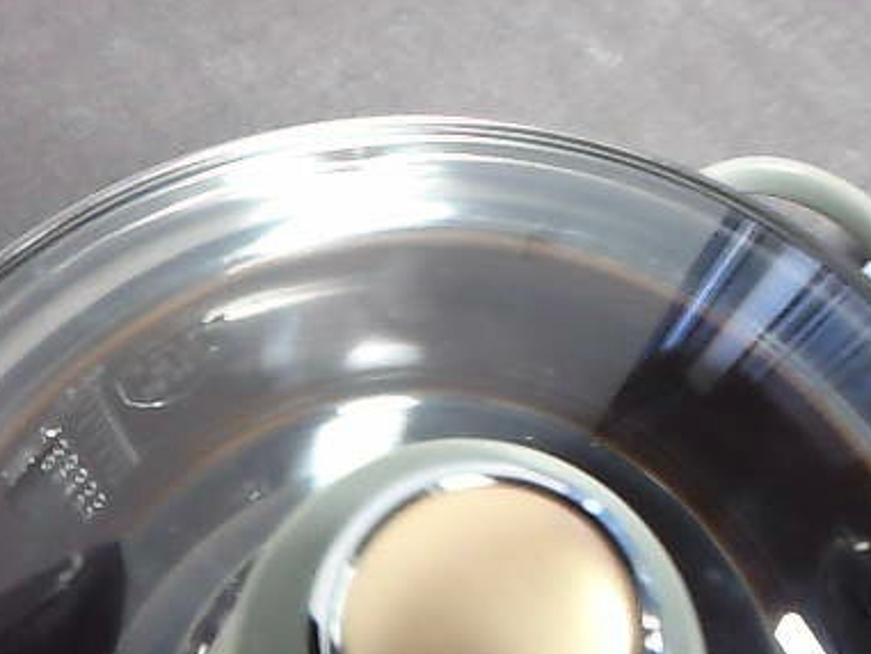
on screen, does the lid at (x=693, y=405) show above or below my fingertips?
above

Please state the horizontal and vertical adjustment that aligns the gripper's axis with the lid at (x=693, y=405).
0.050 m right, then 0.023 m down

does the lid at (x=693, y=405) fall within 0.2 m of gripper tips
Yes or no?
yes

